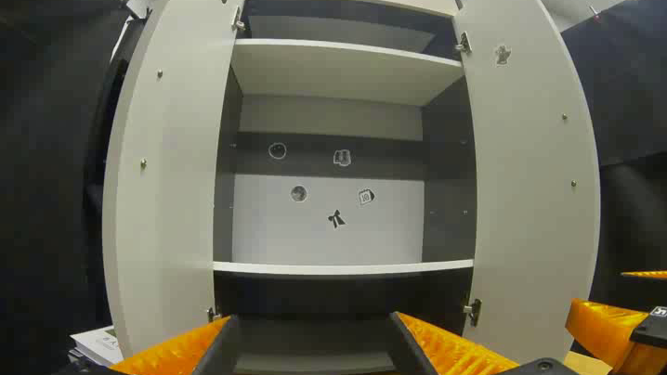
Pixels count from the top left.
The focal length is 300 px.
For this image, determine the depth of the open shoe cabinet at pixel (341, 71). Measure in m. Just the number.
0.576
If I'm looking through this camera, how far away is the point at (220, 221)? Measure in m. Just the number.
0.547
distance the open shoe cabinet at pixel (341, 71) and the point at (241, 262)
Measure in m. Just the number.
0.545
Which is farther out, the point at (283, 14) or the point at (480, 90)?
point at (283, 14)
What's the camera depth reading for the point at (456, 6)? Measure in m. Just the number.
0.515
